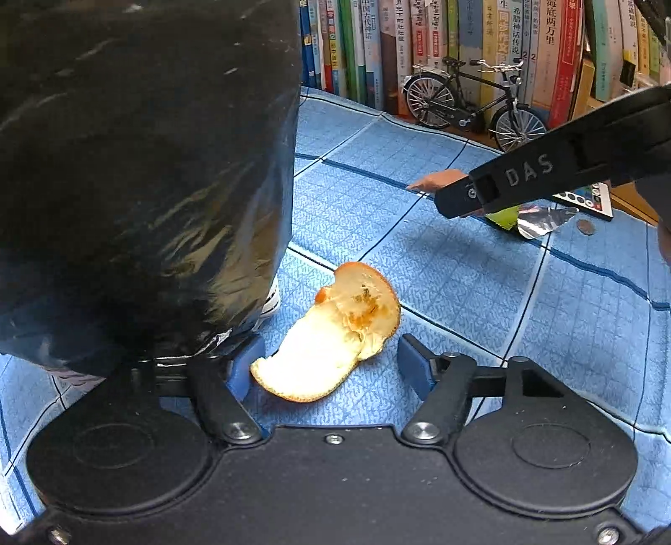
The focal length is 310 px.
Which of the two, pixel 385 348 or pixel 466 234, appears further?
pixel 466 234

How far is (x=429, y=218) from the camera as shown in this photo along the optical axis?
0.230 meters

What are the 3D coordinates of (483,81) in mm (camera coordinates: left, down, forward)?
(-147, -180, 245)

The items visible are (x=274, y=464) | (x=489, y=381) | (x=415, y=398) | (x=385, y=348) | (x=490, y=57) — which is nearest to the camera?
(x=274, y=464)

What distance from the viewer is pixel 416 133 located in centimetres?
31.8

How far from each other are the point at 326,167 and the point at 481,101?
7.06 inches

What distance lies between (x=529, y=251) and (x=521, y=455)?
19.4cm

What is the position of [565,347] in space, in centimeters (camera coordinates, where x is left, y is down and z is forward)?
(-14.3, 5.1, 14.9)

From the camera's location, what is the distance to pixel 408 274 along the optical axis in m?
0.198

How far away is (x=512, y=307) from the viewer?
6.83 inches

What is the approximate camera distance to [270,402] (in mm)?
152

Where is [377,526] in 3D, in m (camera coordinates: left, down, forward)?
(-0.007, 0.041, 0.035)

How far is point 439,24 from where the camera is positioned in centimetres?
25.2

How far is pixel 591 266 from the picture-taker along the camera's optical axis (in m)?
0.181

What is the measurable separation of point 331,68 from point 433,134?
0.164 meters

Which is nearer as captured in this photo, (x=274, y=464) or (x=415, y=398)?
(x=274, y=464)

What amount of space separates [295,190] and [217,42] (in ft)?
0.735

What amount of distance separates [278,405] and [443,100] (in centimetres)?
32.5

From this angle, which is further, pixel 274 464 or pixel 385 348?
pixel 385 348

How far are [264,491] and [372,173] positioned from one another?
0.878ft

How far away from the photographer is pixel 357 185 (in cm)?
26.4

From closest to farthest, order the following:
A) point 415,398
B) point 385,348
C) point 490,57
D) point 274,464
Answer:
point 274,464 → point 415,398 → point 385,348 → point 490,57

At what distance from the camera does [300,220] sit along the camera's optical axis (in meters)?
0.243
